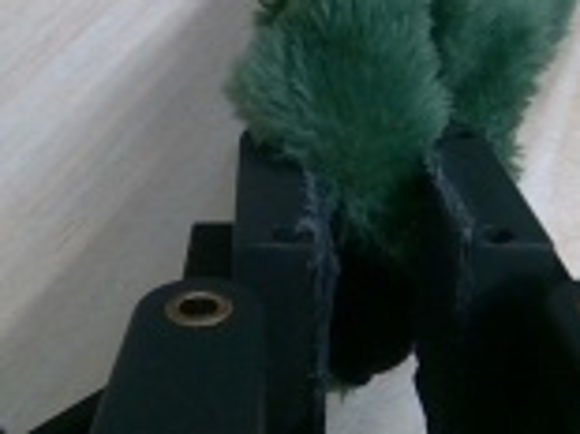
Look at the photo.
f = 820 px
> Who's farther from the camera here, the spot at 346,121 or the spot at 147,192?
spot at 147,192
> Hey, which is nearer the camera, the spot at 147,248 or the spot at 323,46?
spot at 323,46
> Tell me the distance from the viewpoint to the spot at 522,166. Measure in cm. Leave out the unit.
13.3
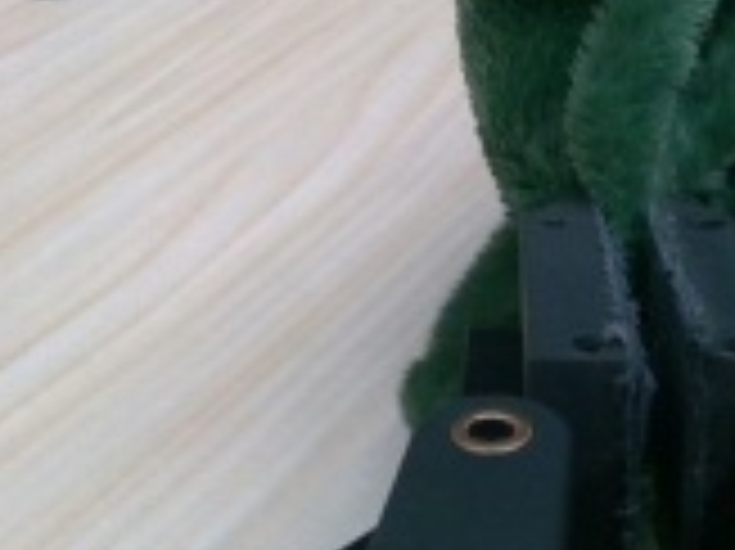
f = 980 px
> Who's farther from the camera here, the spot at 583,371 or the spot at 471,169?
spot at 471,169
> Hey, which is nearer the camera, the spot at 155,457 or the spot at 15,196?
spot at 155,457
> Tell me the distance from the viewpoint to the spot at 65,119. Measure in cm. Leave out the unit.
32.1
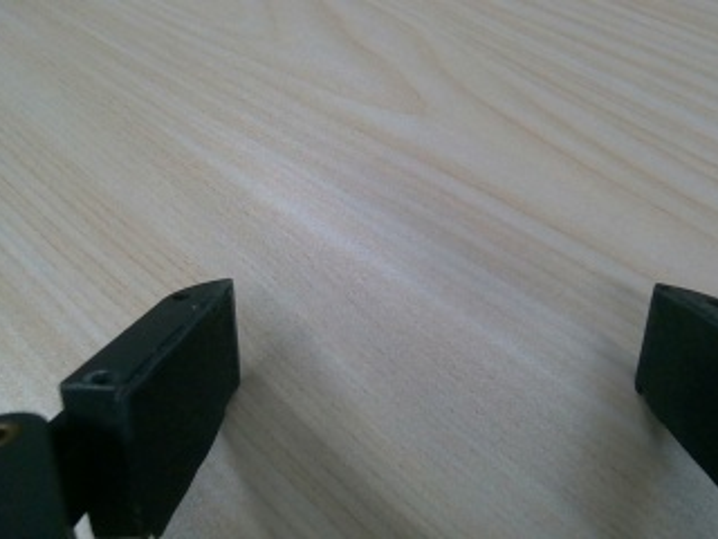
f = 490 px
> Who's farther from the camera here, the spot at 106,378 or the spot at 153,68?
spot at 153,68
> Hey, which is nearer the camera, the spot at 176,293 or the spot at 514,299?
spot at 176,293
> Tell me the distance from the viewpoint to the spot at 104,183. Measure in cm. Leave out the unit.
13.3
